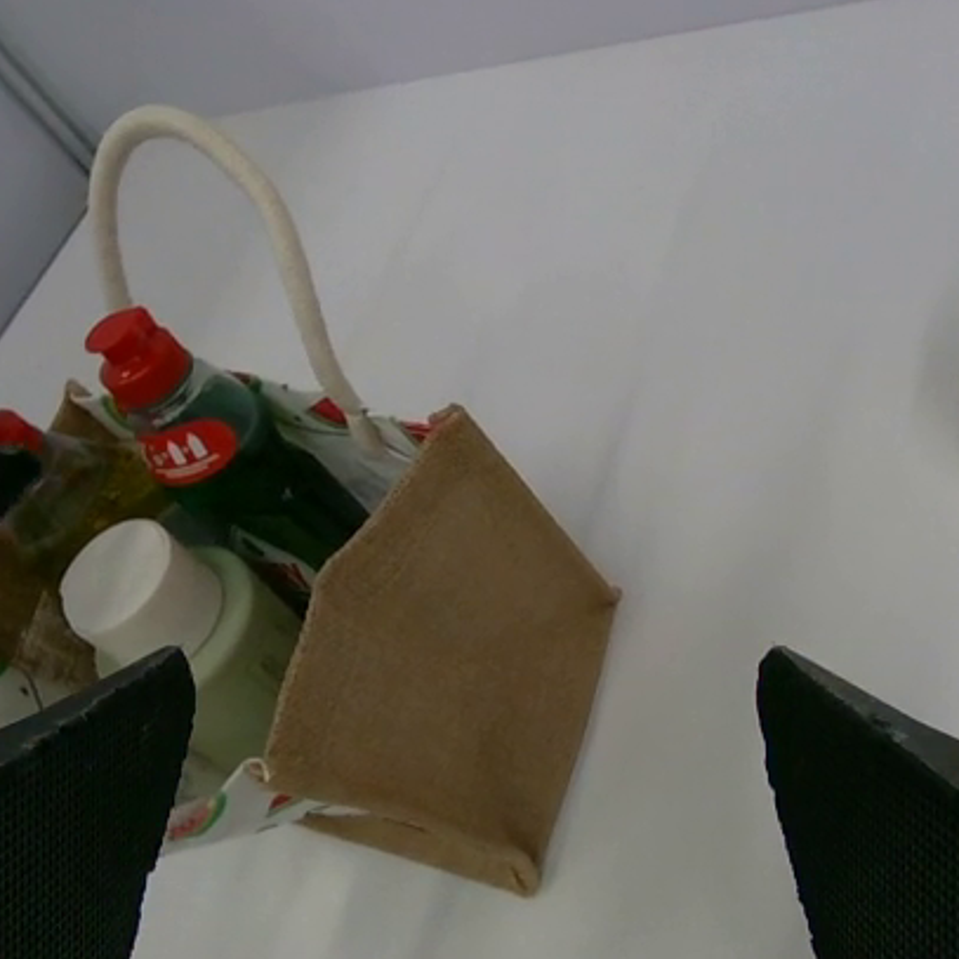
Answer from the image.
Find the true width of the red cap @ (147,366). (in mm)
Close to 29 millimeters.
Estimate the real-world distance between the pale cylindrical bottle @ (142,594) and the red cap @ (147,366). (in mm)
roughly 78 millimeters
